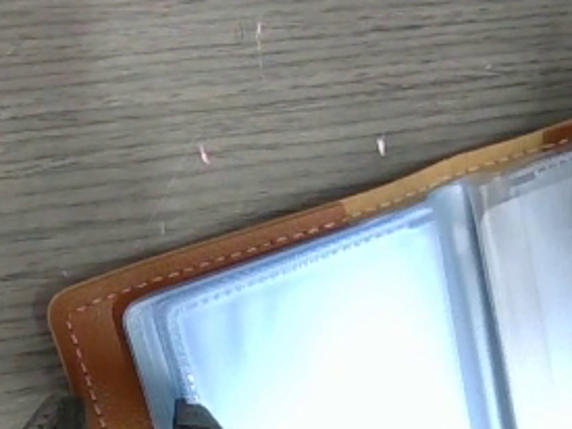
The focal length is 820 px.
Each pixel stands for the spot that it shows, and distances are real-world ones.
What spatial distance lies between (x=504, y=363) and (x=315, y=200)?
0.169ft

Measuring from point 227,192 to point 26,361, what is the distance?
4.8 cm

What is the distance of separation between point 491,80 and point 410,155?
0.068 ft

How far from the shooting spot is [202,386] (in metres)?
0.151

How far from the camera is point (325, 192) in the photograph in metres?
0.158

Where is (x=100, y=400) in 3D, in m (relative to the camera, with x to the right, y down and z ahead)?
(-0.034, 0.034, 0.146)

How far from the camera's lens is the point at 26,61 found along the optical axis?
0.441ft

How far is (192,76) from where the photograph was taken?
0.145m

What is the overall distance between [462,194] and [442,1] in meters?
0.035

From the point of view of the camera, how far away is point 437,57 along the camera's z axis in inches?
6.37

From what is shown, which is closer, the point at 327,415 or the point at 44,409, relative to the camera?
the point at 44,409

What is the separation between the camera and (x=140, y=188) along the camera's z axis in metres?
0.145

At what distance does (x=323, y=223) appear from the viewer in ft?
0.514

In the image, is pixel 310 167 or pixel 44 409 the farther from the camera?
pixel 310 167

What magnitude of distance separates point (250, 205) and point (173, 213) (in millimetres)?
15

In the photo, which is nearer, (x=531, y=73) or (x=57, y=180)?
(x=57, y=180)

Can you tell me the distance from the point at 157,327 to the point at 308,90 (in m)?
0.051

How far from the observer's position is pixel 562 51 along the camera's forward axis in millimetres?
171

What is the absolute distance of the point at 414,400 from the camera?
167 millimetres

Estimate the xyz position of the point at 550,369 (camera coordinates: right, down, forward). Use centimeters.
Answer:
(5.3, 3.2, 17.3)

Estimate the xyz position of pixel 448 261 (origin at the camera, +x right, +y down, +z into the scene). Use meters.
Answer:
(0.031, 0.009, 0.164)
